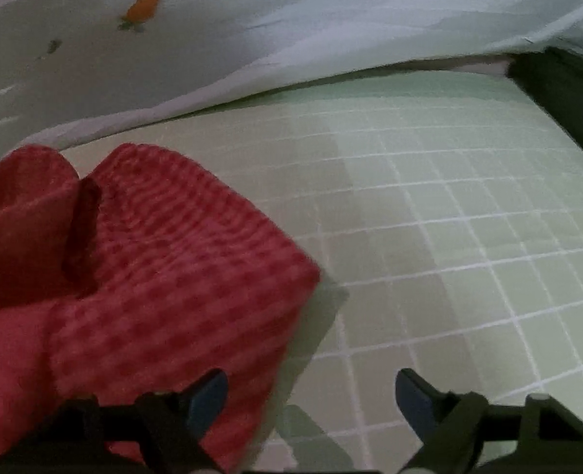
Give a pixel on a green grid sheet, and its distance along the optical axis in centimetres.
Answer:
[478, 249], 24 centimeters
